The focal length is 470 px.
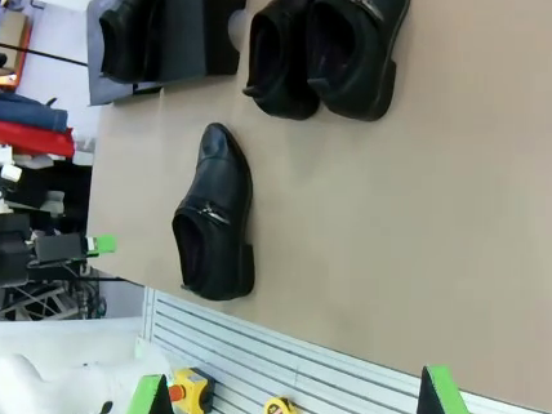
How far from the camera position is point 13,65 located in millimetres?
5404

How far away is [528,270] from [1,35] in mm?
6980

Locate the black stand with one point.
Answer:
(197, 5)

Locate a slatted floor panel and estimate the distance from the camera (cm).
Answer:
(301,379), 76.8 cm

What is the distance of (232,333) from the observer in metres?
0.901

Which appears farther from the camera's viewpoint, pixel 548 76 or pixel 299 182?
pixel 299 182

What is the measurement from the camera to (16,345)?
5.735 ft

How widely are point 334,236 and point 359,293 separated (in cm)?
7.8

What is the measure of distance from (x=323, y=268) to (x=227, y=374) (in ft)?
1.422

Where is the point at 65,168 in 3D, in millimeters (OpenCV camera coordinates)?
(-942, -186, 1962)

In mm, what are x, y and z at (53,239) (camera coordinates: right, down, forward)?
(-275, 36, 537)

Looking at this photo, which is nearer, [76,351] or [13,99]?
[13,99]

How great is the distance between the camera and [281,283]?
635 mm

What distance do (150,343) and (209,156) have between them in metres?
0.613

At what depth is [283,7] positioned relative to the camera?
21.98 inches

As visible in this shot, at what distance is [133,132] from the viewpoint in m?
0.974

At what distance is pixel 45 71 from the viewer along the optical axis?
4.702 m

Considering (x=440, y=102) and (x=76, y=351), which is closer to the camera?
(x=440, y=102)

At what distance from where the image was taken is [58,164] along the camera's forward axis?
1.952m
